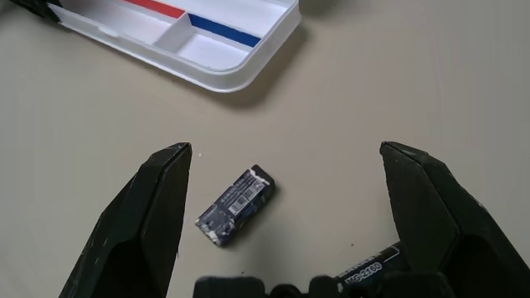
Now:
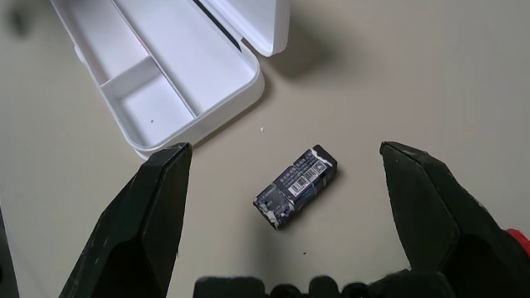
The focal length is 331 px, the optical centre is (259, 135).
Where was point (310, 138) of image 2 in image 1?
[249, 158]
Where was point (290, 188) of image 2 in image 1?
[230, 208]
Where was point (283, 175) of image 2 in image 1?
[223, 195]
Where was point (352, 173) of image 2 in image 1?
[291, 189]
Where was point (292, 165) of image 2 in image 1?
[232, 185]
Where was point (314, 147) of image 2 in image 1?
[252, 167]
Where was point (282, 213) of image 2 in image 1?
[223, 232]
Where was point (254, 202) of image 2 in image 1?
[197, 223]
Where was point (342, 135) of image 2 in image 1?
[279, 154]
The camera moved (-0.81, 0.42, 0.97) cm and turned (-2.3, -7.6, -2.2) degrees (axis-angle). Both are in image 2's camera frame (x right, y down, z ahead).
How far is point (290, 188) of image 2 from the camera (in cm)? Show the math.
In image 1: (230, 208)
Lens distortion: small
With the camera's turn undone = (230, 208) rotated by (2.3, 7.6, 2.2) degrees = (272, 194)
Shift in x = 272 − 290 = -18 px
Pixels from centre = 272 − 259 = 13 px
Depth = (focal length × move right − pixels from centre × move ahead) / shift = (331 × (-0.81) − 13 × 0.97) / (-18) = (-268.11 − 12.61) / (-18) = -280.72 / (-18) = 15.6 cm
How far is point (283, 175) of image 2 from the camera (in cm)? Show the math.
In image 1: (223, 195)
Lens distortion: small
With the camera's turn undone = (223, 195) rotated by (2.3, 7.6, 2.2) degrees = (265, 180)
Shift in x = 265 − 283 = -18 px
Pixels from centre = 265 − 259 = 6 px
Depth = (focal length × move right − pixels from centre × move ahead) / shift = (331 × (-0.81) − 6 × 0.97) / (-18) = (-268.11 − 5.82) / (-18) = -273.93 / (-18) = 15.2 cm
